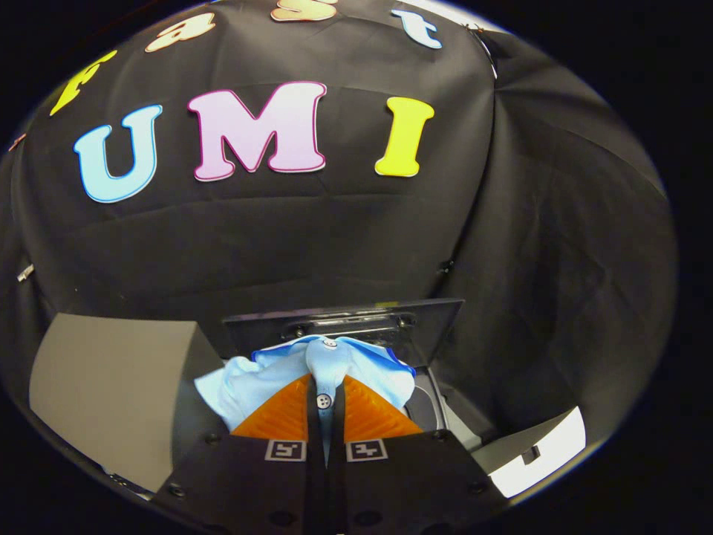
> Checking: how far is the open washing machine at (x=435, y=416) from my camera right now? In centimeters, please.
approx. 40.8 centimeters
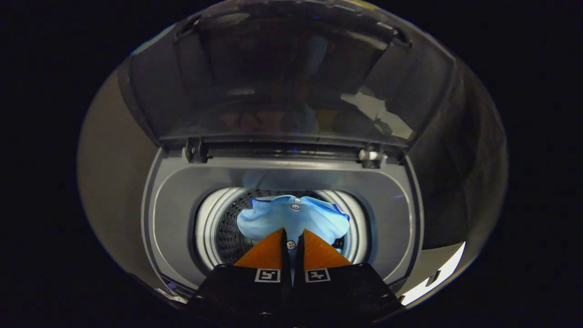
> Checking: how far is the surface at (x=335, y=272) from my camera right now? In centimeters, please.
approx. 6.3 centimeters
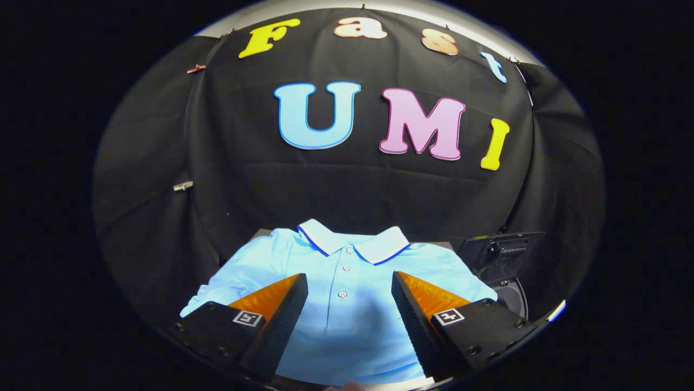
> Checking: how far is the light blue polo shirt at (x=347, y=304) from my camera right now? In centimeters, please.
approx. 16.5 centimeters
